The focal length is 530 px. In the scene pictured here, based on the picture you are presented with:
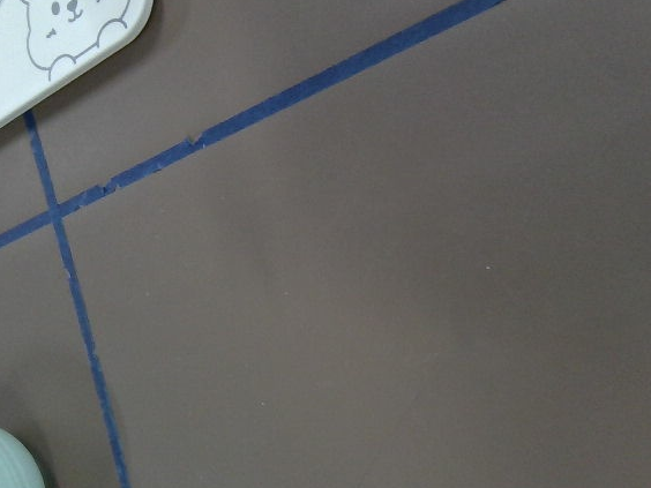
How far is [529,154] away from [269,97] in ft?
0.480

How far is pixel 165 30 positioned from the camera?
33.6cm

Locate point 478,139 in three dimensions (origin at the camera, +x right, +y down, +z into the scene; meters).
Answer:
(0.075, -0.051, 0.260)

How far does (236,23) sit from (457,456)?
0.886ft

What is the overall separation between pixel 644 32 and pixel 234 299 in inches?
9.81

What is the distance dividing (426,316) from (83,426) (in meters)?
0.265

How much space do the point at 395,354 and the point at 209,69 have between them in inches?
7.89

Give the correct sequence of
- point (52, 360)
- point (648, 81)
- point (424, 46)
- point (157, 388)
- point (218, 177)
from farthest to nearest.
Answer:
point (52, 360)
point (157, 388)
point (218, 177)
point (424, 46)
point (648, 81)

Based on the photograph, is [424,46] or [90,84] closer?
[424,46]

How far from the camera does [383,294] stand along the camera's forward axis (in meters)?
0.284

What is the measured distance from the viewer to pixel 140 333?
356mm

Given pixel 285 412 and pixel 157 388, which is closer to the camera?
pixel 285 412

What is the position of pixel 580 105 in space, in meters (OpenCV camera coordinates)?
(0.116, -0.063, 0.241)

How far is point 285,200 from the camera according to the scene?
0.306 m

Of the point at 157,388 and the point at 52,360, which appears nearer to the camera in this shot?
the point at 157,388

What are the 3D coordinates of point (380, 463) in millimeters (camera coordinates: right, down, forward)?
(30, 119, 290)

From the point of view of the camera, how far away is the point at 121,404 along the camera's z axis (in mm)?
366

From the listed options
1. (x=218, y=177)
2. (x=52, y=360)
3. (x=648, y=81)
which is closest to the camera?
(x=648, y=81)

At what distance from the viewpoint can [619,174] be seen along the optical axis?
23.6cm

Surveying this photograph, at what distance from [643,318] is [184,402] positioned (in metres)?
0.264

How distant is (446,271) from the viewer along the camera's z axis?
0.270 metres

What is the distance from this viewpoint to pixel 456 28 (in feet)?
0.860

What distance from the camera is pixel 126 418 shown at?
0.364 meters
